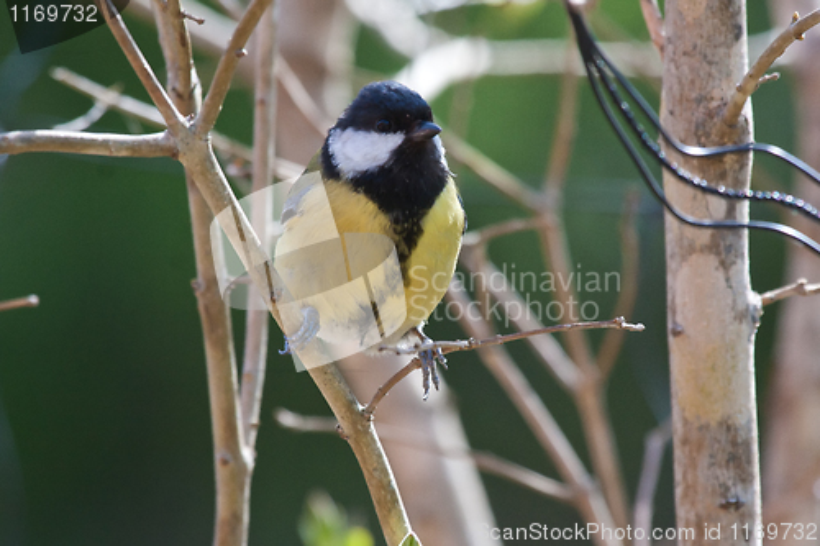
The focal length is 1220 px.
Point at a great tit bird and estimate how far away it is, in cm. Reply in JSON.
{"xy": [369, 233], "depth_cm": 36.5}
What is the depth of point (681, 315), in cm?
34.1
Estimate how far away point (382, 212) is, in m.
0.370
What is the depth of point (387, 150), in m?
0.385
